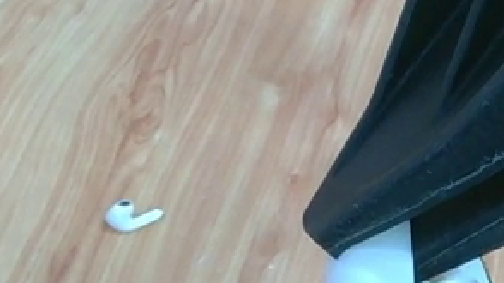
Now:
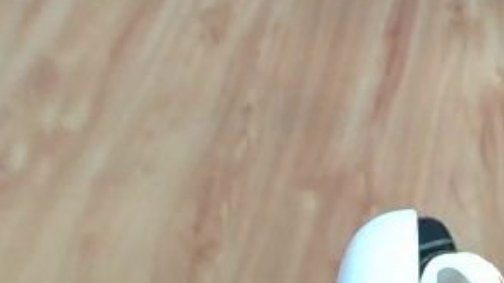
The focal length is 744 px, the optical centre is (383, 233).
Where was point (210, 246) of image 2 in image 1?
[147, 119]
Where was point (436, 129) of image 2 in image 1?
hidden
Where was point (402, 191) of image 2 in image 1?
hidden
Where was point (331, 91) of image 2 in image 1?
out of view
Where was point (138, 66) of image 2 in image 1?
out of view
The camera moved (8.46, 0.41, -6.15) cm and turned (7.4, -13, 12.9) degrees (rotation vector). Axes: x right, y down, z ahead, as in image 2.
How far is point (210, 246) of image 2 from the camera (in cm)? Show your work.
In image 1: (147, 119)
Lens distortion: small
Corrected for the turn = (147, 119) rotated by (-7.4, 13, -12.9) degrees = (315, 253)
Parallax in x = 315 - 210 = 105 px
Pixels from centre = 315 - 383 = -68 px
Depth = (focal length * move right - pixels from centre * move ahead) / parallax = (744 * 8.46 - (-68) * (-6.15)) / 105 = (6294.24 - 418.2) / 105 = 5876.04 / 105 = 56.0 cm
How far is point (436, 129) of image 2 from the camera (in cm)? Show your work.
In image 1: hidden, so can't triangulate
Depth by eye ~ 62.1 cm
